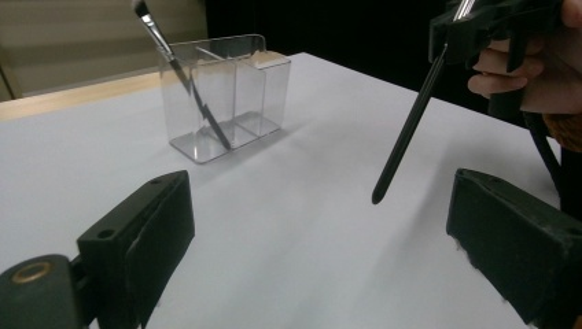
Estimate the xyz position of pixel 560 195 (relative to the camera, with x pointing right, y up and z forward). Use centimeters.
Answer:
(30.3, -3.4, 33.3)

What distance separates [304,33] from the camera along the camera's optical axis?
1214 millimetres

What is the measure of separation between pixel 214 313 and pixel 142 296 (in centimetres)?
13.5

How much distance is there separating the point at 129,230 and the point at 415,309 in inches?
7.99

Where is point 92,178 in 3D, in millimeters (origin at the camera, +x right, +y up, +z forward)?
(-175, -12, 261)

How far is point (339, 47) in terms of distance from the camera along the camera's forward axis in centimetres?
111.9

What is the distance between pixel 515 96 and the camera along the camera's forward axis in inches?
10.22

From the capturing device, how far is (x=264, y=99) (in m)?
0.322

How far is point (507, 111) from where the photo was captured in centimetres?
26.8

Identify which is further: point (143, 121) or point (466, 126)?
point (466, 126)

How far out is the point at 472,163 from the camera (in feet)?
1.217

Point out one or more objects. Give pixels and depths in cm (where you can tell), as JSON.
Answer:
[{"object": "box", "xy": [227, 96], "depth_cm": 27.9}, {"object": "held brush", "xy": [408, 130]}]

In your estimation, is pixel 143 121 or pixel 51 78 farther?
pixel 51 78

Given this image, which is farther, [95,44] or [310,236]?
[95,44]

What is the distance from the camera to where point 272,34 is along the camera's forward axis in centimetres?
134.6

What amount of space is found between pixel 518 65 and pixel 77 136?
15.45 inches

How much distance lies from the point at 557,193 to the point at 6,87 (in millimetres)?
1627

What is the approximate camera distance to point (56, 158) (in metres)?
0.275
